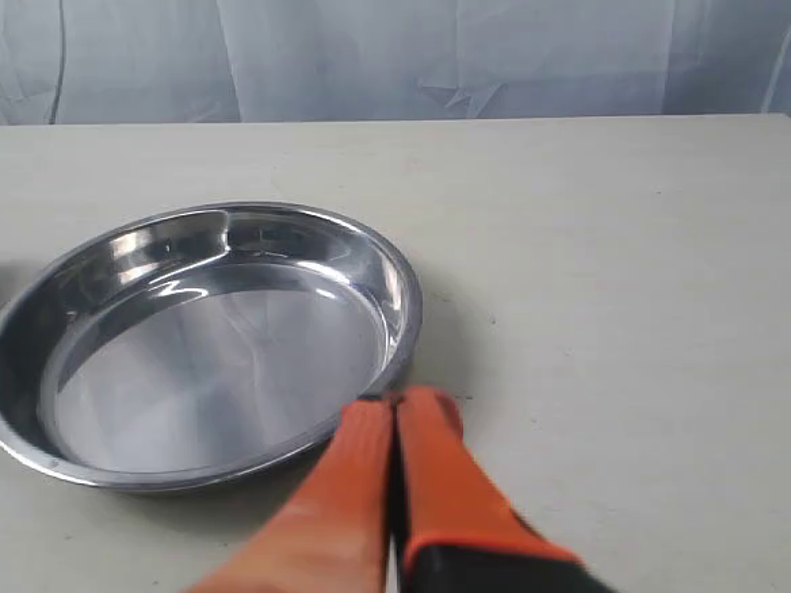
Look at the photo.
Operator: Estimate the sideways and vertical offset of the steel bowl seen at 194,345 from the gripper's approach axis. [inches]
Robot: Left by 5 in, down by 5 in.
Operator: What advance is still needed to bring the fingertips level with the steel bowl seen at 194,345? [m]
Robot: Approx. 0.26 m.
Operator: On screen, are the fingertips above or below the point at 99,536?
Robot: Above.
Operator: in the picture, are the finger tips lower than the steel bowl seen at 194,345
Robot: Yes.
